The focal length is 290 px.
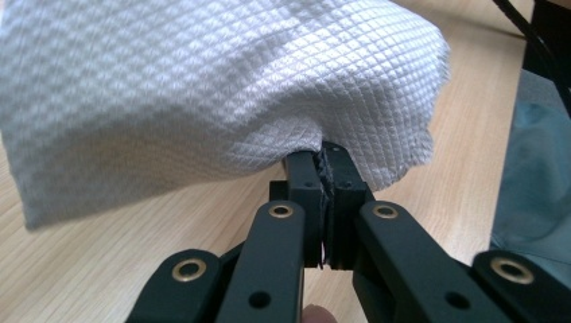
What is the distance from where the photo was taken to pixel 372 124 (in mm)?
110

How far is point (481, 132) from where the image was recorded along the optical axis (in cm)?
24.8

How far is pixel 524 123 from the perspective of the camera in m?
0.32

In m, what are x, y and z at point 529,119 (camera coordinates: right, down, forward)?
(0.272, -0.047, 0.322)

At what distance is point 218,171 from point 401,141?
76mm

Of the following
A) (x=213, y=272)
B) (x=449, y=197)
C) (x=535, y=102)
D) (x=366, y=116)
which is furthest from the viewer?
(x=535, y=102)

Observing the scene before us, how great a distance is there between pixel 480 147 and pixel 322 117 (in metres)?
0.20

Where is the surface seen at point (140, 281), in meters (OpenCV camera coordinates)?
(-0.075, 0.062, 0.150)

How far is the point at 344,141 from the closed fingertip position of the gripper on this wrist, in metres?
0.02

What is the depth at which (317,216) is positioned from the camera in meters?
0.08

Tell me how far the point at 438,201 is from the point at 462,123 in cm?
9.4

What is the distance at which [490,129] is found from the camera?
0.25 meters

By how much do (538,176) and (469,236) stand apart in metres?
0.18

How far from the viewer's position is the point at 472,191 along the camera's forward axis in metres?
0.21

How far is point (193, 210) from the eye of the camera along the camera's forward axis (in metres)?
0.18

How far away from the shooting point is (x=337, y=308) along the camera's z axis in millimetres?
153

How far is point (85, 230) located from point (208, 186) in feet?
0.23

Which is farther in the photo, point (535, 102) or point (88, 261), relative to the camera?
point (535, 102)

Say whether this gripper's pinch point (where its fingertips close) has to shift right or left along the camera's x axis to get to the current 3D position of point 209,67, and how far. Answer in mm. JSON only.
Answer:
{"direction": "left", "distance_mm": 32}

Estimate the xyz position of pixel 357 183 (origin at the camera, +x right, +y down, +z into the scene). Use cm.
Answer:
(2.1, 0.6, 8.4)

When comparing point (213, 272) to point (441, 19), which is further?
point (441, 19)

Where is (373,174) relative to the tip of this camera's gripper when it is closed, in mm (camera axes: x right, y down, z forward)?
(30, 4, 22)

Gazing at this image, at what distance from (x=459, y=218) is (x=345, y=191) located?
6.06 inches

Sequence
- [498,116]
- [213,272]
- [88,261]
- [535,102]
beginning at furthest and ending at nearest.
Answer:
1. [535,102]
2. [498,116]
3. [88,261]
4. [213,272]

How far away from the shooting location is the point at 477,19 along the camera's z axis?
38.2 centimetres

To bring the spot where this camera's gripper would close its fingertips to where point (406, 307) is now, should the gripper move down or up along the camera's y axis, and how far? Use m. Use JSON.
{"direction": "down", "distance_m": 0.024}

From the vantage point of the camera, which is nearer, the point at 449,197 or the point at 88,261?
the point at 88,261
